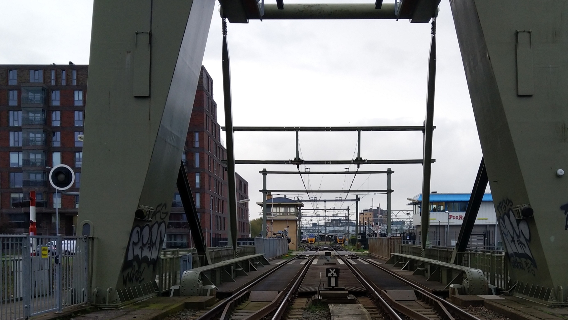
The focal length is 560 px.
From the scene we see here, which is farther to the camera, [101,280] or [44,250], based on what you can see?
[101,280]

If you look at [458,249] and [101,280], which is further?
[458,249]

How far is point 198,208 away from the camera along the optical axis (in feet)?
234

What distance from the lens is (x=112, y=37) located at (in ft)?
41.6

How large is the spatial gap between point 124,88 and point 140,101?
45 cm

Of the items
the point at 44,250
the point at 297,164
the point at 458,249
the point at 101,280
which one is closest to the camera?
the point at 44,250

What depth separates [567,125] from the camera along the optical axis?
1156 centimetres

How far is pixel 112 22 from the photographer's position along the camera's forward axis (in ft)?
41.6

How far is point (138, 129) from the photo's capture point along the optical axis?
40.1 ft

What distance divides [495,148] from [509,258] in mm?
2734

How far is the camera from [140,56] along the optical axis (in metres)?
12.5

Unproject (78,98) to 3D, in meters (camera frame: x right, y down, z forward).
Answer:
(-24.95, -7.44, 71.15)

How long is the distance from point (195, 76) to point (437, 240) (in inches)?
1765

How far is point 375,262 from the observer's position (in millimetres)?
34863

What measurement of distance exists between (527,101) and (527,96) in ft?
0.33

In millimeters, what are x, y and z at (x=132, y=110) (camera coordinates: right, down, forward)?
(-3212, -1047, 12337)

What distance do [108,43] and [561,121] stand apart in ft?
32.4

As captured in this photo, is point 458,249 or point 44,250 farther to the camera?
point 458,249

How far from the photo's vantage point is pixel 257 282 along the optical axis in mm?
19193

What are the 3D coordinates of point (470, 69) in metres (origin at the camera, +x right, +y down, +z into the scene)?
(4.58, -2.22, 13.67)

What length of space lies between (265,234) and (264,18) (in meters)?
29.3

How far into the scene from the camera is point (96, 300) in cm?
1158

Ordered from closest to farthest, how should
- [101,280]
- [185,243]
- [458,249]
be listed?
[101,280] < [458,249] < [185,243]
